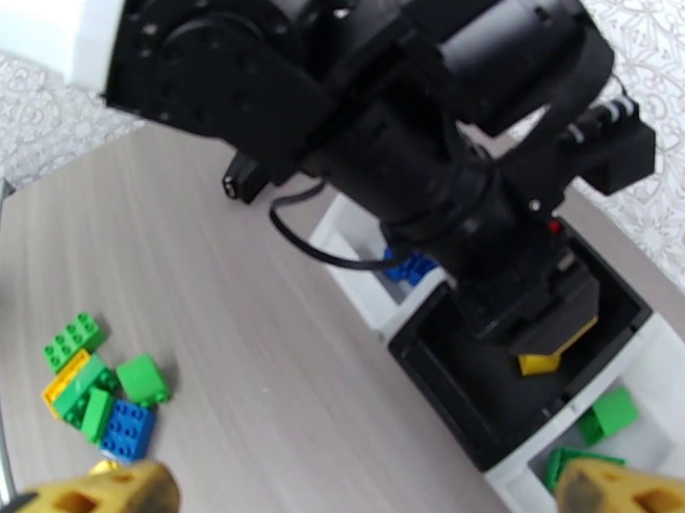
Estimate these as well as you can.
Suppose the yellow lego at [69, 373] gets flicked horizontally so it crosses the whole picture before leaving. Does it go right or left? right
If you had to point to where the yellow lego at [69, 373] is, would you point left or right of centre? left
